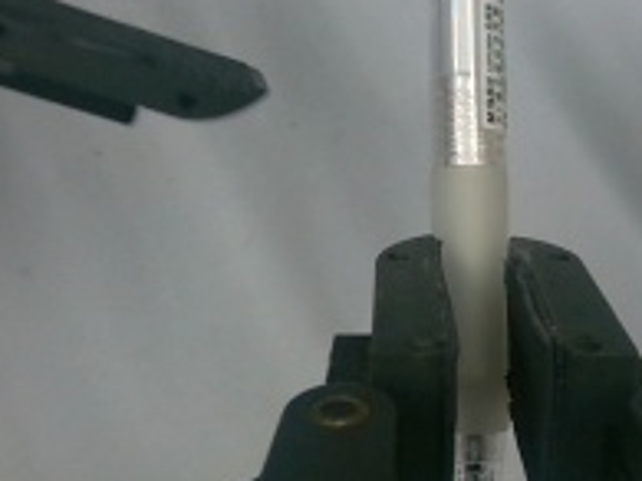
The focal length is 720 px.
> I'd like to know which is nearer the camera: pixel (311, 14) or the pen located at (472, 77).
The pen located at (472, 77).
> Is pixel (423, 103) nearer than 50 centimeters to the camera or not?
Yes.
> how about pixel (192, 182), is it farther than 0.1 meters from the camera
Yes.
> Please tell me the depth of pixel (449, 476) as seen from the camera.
7.3 centimeters.
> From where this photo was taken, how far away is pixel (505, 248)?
9.1 centimeters.
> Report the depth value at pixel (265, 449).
19.6 centimeters.
